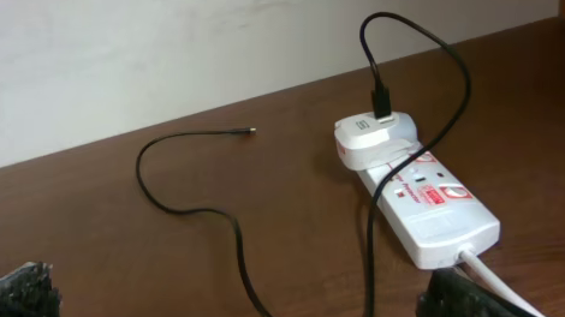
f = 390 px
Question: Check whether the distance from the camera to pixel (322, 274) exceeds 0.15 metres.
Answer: Yep.

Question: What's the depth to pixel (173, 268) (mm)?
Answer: Depth: 341 millimetres.

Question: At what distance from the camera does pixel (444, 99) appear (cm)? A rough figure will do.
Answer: 51 centimetres, roughly.

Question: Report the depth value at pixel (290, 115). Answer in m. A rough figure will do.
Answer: It's 0.55 metres away.

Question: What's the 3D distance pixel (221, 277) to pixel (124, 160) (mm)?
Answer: They're about 284 millimetres apart.

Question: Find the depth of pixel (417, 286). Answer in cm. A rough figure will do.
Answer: Around 29 centimetres.

